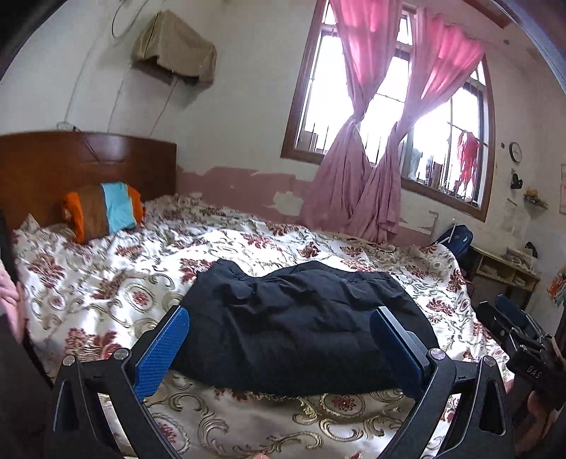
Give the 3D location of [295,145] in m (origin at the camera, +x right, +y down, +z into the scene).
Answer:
(0.116, -0.692, 1.404)

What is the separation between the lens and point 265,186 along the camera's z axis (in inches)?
59.58

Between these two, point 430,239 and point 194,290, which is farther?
point 430,239

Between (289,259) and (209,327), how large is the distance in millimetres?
579

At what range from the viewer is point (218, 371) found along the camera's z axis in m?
0.274

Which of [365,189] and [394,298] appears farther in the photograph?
[365,189]

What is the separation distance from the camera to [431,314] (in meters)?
0.662

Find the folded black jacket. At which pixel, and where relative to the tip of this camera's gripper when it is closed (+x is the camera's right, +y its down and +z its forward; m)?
[300,328], offset (0.035, 0.096, 0.195)

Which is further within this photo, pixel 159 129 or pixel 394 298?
pixel 159 129

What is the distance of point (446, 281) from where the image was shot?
941 millimetres

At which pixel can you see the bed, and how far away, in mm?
(106, 282), 496 mm

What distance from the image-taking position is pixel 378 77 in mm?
1052

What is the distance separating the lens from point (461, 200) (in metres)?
1.211

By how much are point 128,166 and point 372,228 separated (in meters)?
1.618

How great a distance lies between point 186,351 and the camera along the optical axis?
0.938ft

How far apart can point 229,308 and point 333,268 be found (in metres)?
0.260

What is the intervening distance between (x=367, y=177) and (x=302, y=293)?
1219mm

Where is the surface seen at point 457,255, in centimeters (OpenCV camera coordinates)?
(113.2, 6.5, 104.0)

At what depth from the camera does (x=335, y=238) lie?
1.309 metres
